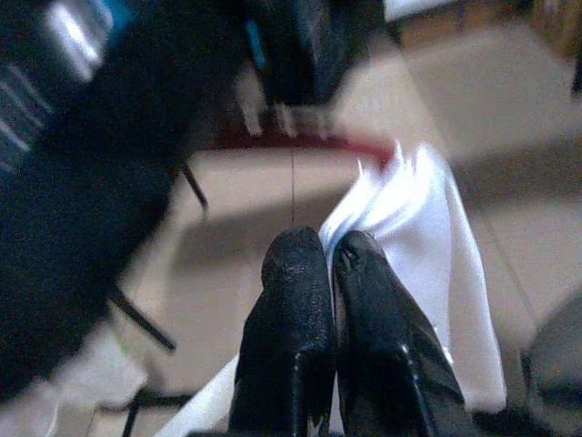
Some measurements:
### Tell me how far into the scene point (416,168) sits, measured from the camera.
10.5 cm

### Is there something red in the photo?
Yes, a blurry red object.

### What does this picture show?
A black two-fingered gripper holds a piece of white cloth above a tiled floor, with a blurry dark shape and a red object nearby.

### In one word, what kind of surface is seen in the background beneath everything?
Floor

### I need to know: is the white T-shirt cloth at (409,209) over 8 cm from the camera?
yes

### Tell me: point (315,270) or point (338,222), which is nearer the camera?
point (315,270)

